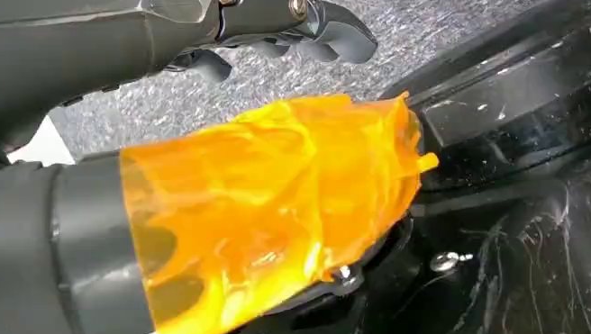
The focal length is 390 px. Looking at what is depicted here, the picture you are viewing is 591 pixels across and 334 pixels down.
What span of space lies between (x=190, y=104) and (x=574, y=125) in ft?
2.816

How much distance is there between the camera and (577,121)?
0.419 ft

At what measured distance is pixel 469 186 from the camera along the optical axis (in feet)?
0.475

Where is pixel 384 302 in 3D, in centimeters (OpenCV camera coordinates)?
(2.2, 3.4, 9.9)

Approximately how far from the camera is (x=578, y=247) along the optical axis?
0.381 ft

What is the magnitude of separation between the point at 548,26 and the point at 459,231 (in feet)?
0.247

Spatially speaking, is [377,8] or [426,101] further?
[377,8]

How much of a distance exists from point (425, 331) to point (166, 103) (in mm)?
935

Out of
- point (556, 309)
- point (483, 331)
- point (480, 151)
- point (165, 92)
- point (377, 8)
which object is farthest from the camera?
point (165, 92)

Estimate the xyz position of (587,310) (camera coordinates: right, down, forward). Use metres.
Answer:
(0.085, 0.042, 0.117)

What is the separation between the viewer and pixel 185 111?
0.918 meters

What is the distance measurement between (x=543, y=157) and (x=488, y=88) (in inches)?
1.19

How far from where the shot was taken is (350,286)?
100 millimetres

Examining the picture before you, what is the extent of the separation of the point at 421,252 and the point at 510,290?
2.5 centimetres

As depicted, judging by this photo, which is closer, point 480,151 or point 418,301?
point 418,301

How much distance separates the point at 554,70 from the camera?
12.4cm

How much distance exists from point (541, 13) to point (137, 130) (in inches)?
39.98

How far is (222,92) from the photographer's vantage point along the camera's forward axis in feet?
2.799

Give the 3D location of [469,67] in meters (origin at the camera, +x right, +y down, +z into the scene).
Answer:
(0.061, -0.035, 0.136)

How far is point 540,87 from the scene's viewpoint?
12.5 cm

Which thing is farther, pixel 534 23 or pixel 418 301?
pixel 534 23

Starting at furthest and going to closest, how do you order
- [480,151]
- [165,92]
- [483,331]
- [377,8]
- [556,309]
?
[165,92], [377,8], [480,151], [556,309], [483,331]

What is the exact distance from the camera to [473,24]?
0.606 metres
